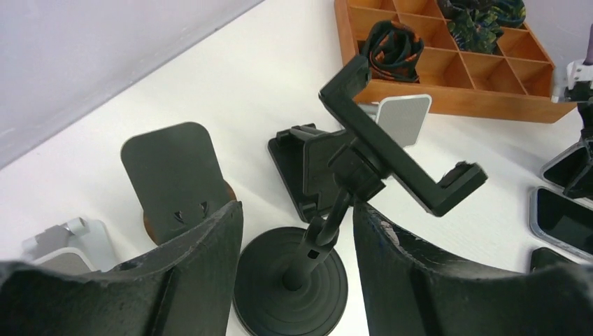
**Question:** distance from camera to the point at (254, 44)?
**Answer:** Around 0.472 m

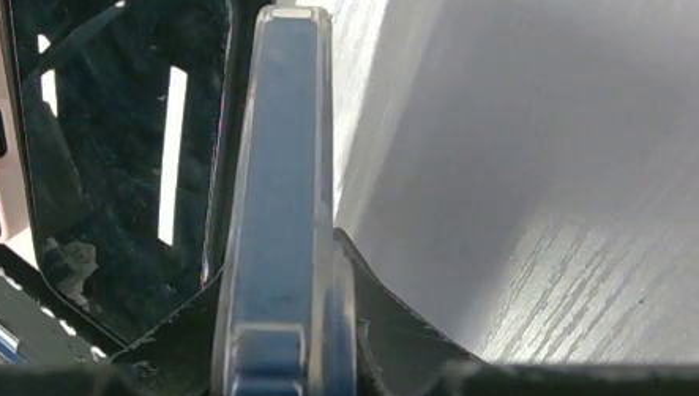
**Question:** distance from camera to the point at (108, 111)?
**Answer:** Around 0.169 m

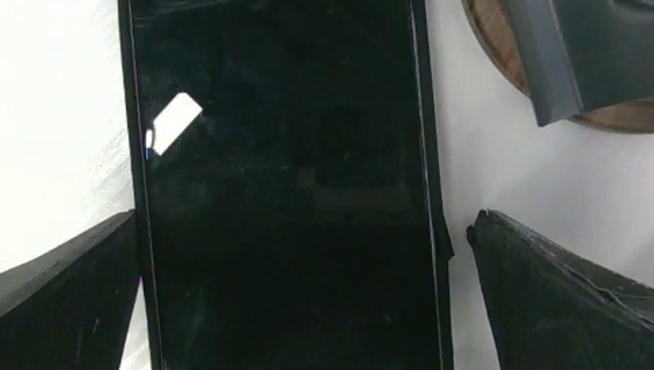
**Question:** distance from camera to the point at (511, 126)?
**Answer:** Around 0.152 m

